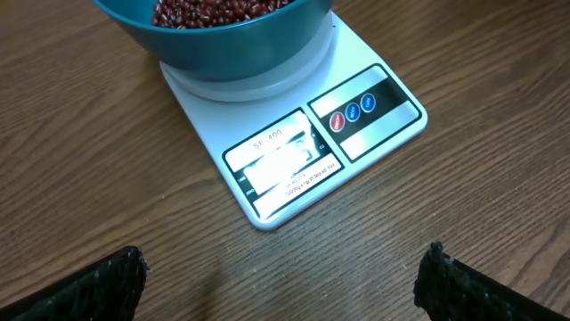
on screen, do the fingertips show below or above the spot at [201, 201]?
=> below
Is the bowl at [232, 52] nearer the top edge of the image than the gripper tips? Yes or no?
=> yes
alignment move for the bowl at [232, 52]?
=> left: 2.9 centimeters, up: 5.6 centimeters
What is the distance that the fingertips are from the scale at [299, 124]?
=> 13.1 centimeters
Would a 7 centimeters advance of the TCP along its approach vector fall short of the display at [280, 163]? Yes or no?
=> yes
